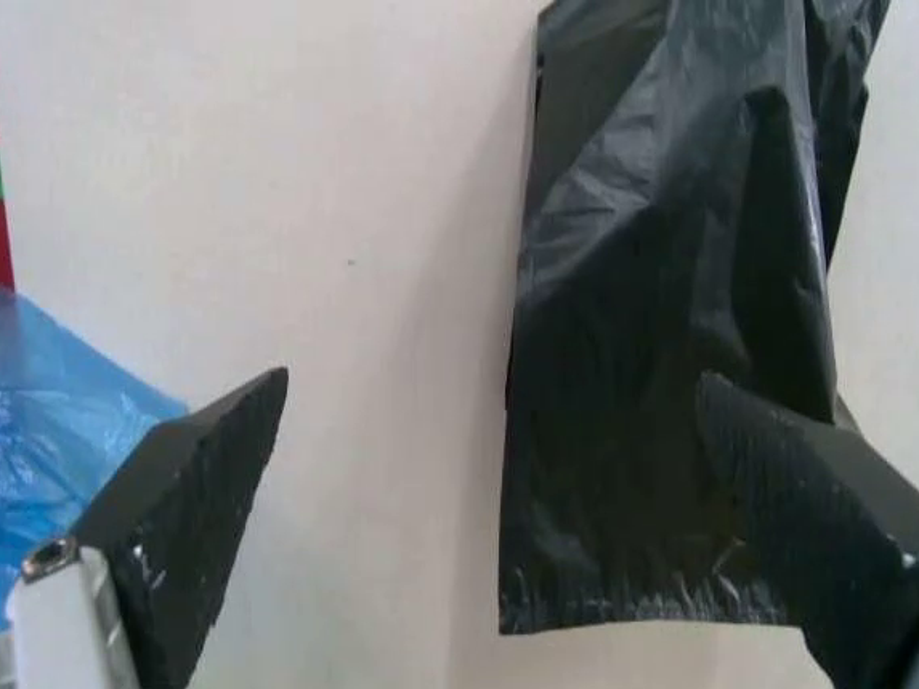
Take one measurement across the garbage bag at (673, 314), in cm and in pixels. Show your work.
True span ~ 22.5 cm
Opposite edges: (514, 300), (829, 328)
Apparent span = sqrt((829 - 514)**2 + (328 - 300)**2) = 316 px
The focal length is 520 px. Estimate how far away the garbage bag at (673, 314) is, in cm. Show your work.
Distance = focal length * true span / apparent span = 520 * 22.5 / 316 = 37.0 cm
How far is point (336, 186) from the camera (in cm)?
44.6
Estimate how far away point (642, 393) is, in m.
0.368
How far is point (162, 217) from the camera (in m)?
0.432
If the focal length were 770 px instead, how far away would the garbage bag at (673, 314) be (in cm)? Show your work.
Distance = focal length * true span / apparent span = 770 * 22.5 / 316 = 54.8 cm
